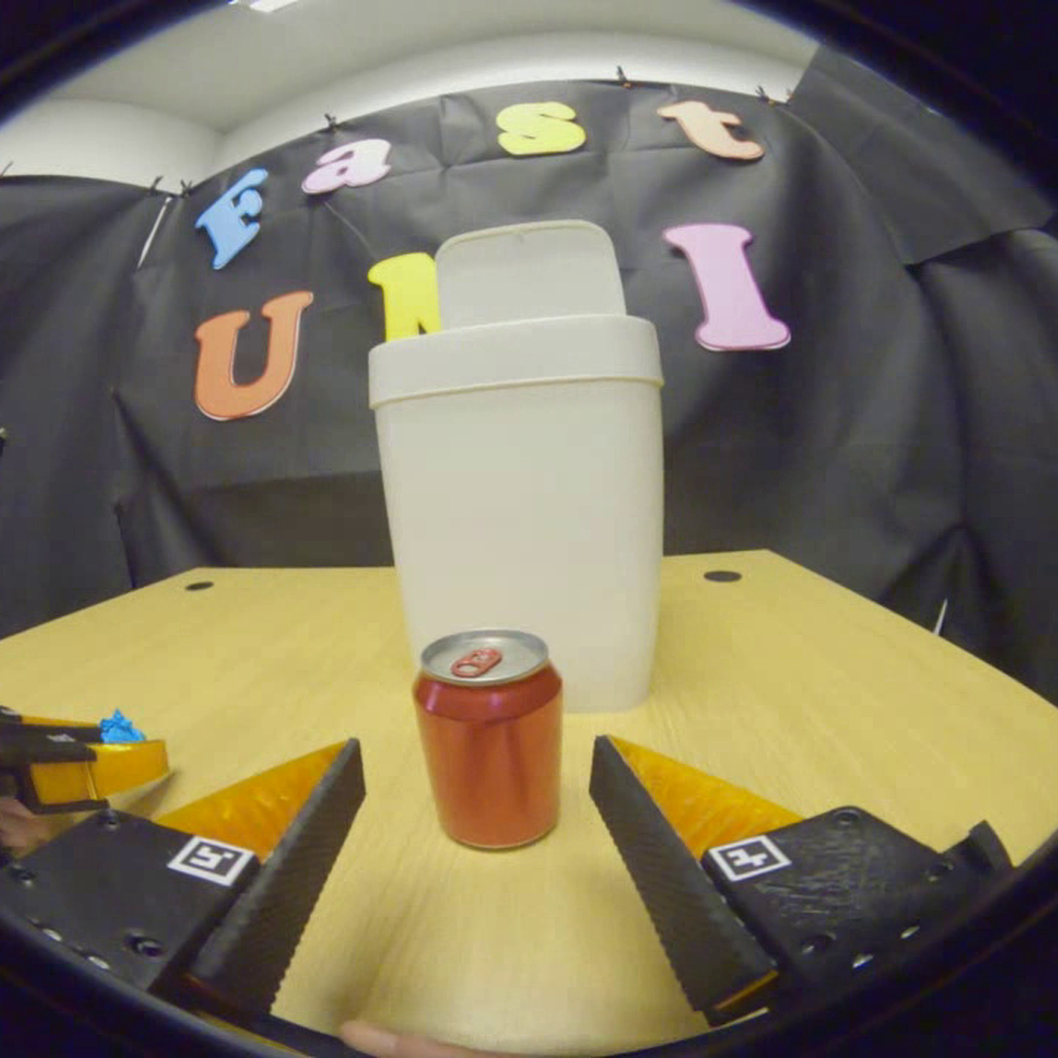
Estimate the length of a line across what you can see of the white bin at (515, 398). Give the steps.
True size ≈ 18.1 cm
Edge pixels: (382, 470), (661, 465)
Apparent size = sqrt((661 - 382)^2 + (470 - 465)^2) = 279 px
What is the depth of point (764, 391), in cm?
61.1
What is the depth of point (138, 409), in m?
0.859
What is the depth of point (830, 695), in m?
0.258
